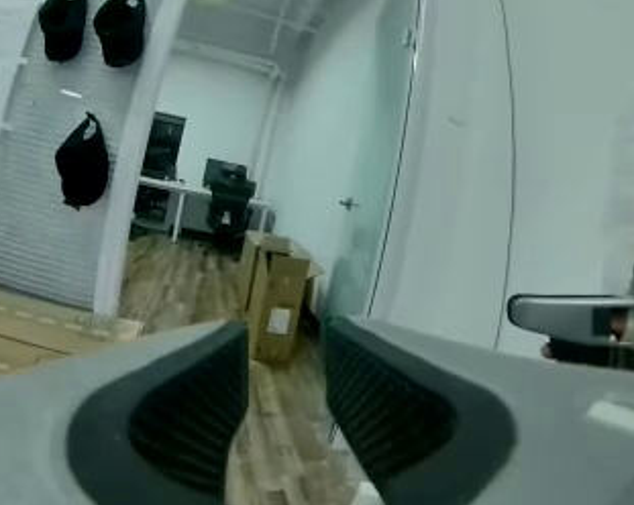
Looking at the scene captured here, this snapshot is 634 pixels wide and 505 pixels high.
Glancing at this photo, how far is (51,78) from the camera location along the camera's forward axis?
62.8 cm

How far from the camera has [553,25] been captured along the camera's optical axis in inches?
28.22

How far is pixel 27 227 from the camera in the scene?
724mm

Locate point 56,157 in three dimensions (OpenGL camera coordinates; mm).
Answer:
(-701, 218, -635)

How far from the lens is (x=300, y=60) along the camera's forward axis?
3.869m

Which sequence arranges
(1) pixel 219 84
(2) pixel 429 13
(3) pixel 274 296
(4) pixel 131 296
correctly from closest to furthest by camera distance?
(2) pixel 429 13, (3) pixel 274 296, (4) pixel 131 296, (1) pixel 219 84

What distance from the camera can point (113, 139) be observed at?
74.1 centimetres

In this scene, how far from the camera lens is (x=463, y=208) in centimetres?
114.5

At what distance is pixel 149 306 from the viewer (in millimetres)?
2132

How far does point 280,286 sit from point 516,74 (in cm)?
153.3

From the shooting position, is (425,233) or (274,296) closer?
(425,233)

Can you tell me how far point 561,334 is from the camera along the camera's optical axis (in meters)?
0.202

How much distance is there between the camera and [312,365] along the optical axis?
6.425ft

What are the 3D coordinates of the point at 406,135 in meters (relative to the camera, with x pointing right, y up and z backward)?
(0.339, 0.421, -1.061)

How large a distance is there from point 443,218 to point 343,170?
1254 mm

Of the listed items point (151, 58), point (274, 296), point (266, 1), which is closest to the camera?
point (151, 58)

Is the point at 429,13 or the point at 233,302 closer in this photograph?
the point at 429,13

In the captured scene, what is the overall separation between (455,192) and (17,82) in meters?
1.602

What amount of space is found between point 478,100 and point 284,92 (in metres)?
3.753

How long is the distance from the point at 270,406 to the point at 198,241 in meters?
3.192

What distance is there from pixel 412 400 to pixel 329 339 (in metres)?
0.046

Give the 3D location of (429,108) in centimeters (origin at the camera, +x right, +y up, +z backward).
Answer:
(44.3, 53.3, -106.3)

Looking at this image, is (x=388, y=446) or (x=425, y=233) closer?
(x=388, y=446)
